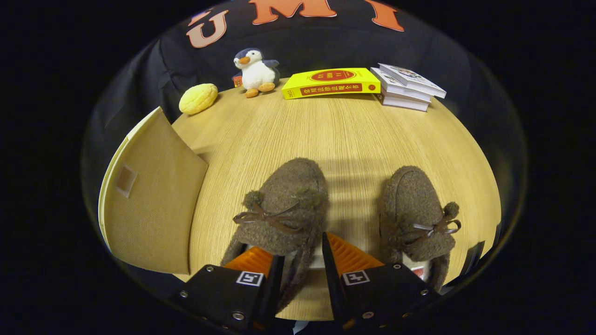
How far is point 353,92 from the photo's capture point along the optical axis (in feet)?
1.08

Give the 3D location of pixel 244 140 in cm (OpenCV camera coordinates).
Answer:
(-12.4, -8.1, 30.3)

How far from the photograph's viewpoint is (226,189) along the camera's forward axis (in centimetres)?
23.4

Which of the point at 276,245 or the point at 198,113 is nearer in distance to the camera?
the point at 276,245

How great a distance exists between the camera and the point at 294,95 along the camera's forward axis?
0.37 m

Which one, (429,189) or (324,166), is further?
(324,166)

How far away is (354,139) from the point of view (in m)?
0.26

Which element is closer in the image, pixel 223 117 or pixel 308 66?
pixel 223 117

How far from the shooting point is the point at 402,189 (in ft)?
0.45

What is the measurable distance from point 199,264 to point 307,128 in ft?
1.16

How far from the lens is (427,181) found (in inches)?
5.26

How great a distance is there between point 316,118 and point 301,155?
12.4 cm

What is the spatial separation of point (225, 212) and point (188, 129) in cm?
42.3

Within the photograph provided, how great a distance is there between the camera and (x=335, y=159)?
0.794 ft

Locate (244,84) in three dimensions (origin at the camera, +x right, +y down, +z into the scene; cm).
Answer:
(-20.1, -35.7, 41.8)

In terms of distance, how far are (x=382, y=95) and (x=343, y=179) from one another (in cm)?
31.1

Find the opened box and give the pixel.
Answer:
(154, 205)

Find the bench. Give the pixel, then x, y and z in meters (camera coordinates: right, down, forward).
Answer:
(354, 134), at (0.098, -0.085, 0.271)

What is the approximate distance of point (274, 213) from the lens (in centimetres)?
12.8
